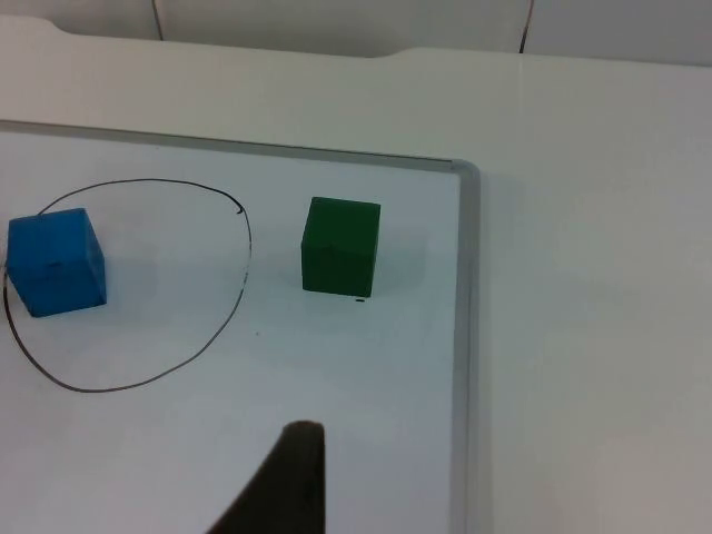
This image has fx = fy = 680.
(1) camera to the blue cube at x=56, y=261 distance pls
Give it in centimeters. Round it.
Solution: 43 cm
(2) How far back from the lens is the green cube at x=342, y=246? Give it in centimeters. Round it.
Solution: 45 cm
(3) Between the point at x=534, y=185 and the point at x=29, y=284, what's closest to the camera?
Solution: the point at x=29, y=284
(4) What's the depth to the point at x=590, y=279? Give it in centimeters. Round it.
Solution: 50 cm
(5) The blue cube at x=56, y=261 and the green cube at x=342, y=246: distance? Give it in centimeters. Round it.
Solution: 18 cm
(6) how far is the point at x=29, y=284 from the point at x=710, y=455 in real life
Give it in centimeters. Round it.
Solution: 43 cm
